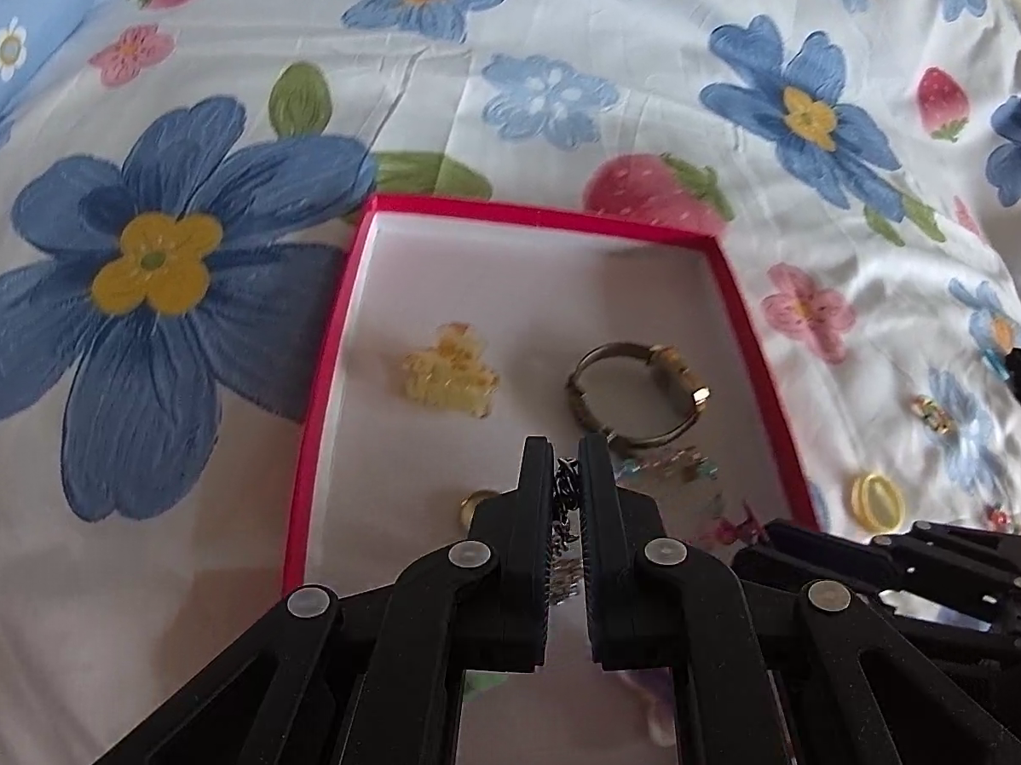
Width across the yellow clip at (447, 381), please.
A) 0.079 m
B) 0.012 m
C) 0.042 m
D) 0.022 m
C) 0.042 m
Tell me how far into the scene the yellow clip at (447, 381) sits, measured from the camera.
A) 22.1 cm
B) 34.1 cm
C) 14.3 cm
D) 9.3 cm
A) 22.1 cm
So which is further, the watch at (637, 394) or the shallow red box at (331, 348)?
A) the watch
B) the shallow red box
A) the watch
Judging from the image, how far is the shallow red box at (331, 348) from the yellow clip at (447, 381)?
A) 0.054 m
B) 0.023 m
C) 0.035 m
A) 0.054 m
